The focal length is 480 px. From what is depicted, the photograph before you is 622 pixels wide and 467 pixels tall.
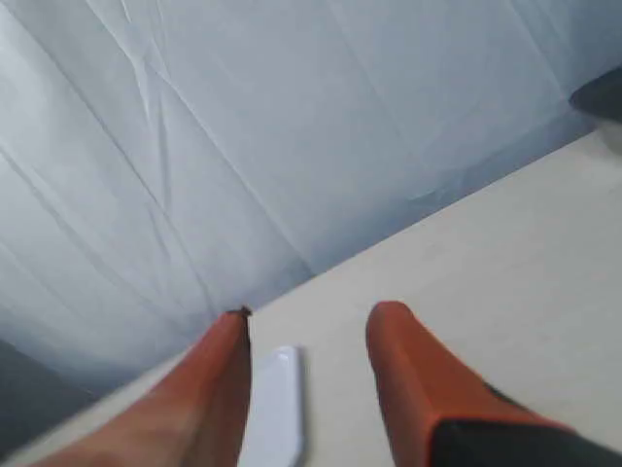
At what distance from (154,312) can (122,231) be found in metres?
0.159

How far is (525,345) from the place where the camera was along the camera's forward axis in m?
0.400

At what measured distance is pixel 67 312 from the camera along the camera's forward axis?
0.838 m

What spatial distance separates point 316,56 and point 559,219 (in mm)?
370

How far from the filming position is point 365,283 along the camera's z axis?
0.637 meters

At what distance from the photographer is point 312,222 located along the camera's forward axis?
2.499 feet

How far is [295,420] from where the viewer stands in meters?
0.480

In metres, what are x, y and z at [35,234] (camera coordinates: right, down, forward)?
(-0.442, 0.034, 0.779)

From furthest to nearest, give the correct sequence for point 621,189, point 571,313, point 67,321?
1. point 67,321
2. point 621,189
3. point 571,313

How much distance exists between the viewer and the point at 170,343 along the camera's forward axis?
85.9 cm

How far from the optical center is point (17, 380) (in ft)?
2.959

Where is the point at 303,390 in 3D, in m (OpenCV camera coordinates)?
(-0.007, 0.192, 0.522)

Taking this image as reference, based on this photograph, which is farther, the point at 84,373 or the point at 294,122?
the point at 84,373

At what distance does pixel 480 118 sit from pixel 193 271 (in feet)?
1.669

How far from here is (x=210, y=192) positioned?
0.744 meters

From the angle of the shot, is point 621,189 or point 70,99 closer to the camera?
point 621,189

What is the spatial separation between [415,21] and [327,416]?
50.0cm

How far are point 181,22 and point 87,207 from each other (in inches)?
12.66

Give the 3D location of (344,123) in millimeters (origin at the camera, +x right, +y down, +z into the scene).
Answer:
(50, -132, 697)

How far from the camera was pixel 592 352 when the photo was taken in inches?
14.13

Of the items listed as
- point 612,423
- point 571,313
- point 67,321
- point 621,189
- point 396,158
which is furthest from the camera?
point 67,321

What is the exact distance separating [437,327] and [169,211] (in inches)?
18.15

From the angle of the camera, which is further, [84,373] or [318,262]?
[84,373]
